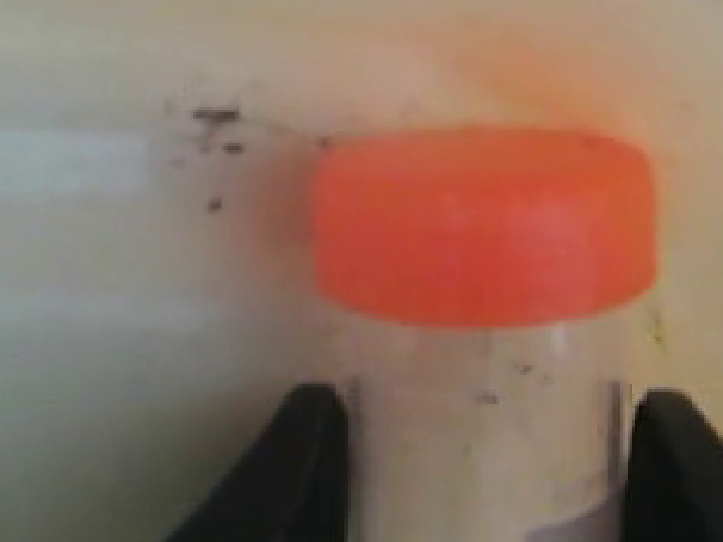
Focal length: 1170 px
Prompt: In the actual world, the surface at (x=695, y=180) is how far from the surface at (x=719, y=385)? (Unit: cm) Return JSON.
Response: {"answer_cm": 2.2}

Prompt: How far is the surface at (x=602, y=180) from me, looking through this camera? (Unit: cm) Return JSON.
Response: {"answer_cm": 9.4}

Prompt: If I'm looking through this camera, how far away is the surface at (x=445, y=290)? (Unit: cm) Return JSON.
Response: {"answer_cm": 9.2}

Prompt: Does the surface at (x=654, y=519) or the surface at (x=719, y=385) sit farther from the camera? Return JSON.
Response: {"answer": "surface at (x=719, y=385)"}

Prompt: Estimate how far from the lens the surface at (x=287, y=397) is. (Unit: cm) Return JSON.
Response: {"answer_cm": 11.4}

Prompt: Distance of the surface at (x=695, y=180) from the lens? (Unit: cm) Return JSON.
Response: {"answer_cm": 12.5}

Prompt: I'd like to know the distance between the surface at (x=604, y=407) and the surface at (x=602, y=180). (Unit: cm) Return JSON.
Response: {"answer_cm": 2.2}

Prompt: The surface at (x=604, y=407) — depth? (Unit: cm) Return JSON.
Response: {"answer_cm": 10.4}

